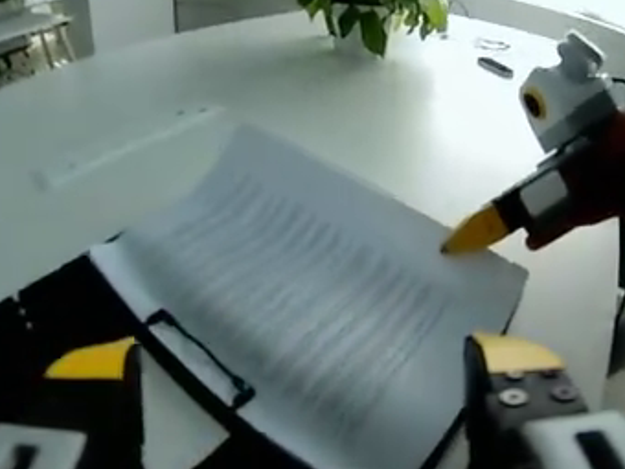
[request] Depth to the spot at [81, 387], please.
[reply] 3.0 inches
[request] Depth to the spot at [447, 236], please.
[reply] 10.9 inches
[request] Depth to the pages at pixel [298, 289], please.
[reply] 11.1 inches
